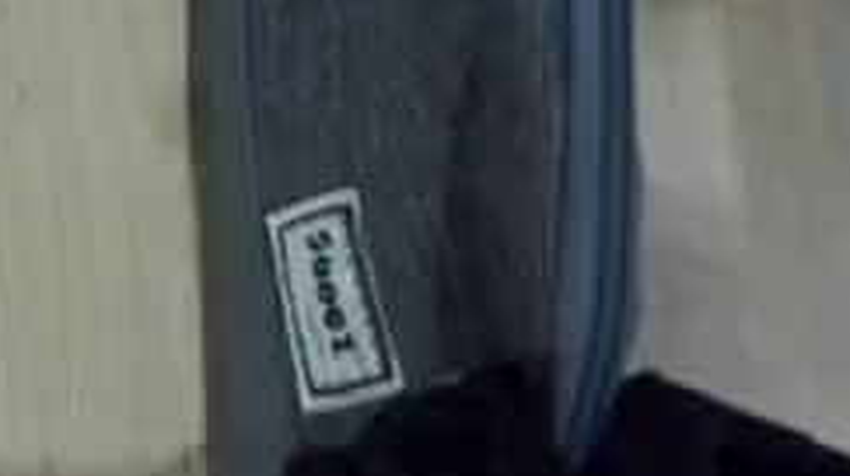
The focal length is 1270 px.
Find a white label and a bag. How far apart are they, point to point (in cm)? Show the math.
White label: pixel (327, 299), depth ≈ 22.8 cm
Bag: pixel (407, 47), depth ≈ 22.3 cm
Offset in the image plane ≈ 4.6 cm
Depth offset = 22.8 - 22.3 = 0.5 cm
Straight-line distance = sqrt(offset in the image plane^2 + depth offset^2) = sqrt(4.6^2 + 0.5^2) = 4.6 cm
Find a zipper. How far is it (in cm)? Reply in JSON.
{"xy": [603, 12], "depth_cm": 20.3}
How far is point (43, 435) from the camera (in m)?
0.251
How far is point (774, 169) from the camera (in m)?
0.312
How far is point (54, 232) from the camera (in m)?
0.261
